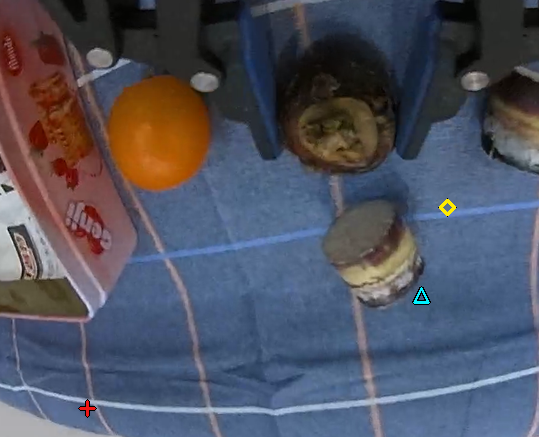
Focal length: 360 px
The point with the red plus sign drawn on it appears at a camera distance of 202 millimeters.
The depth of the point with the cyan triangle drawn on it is 152 millimeters.
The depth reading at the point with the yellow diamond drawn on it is 135 millimeters.
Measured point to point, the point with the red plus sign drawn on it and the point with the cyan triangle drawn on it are 228 millimeters apart.
